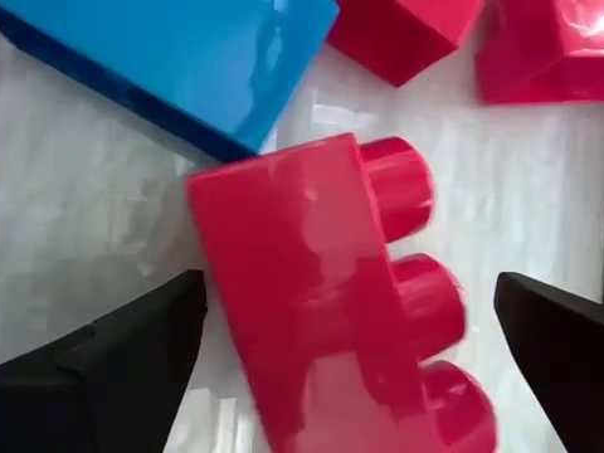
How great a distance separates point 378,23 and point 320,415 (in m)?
0.102

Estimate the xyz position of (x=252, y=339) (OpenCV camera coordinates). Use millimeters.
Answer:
(-11, 25, 91)

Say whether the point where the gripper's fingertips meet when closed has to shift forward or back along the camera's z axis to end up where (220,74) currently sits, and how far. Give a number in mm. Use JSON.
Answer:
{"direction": "back", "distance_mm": 19}

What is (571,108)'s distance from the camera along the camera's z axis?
14.8 centimetres

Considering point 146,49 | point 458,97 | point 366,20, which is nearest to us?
point 146,49

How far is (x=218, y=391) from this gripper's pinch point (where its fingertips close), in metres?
0.047

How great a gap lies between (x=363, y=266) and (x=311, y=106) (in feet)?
0.185

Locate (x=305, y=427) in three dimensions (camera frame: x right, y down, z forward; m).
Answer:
(0.001, 0.046, 0.093)

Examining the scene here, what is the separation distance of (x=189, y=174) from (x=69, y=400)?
68mm

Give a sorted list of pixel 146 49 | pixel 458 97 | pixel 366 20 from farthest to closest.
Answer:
pixel 458 97 → pixel 366 20 → pixel 146 49

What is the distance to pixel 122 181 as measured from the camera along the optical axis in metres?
0.110

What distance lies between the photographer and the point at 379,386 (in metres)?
0.094

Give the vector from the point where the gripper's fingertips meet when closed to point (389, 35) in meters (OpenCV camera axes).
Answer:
(0.012, -0.071, 0.002)

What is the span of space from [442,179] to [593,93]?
62 millimetres

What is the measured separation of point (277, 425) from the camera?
9.3 cm

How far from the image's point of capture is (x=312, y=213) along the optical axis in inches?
3.57

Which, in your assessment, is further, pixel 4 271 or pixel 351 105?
pixel 351 105

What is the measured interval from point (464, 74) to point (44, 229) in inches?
5.39

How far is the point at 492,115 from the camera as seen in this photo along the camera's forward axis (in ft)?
0.459

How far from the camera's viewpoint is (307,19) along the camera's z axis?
0.095 metres

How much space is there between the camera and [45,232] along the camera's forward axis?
10.5cm

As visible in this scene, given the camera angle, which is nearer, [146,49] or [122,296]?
[146,49]

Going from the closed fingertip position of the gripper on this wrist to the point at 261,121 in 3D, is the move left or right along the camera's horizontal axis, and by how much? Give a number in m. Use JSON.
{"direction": "left", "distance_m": 0.021}

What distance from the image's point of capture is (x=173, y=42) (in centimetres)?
8.7

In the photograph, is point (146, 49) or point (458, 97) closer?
point (146, 49)

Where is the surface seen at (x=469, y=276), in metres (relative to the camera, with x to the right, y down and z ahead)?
(0.058, 0.017, 0.139)

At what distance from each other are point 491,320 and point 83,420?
0.420ft
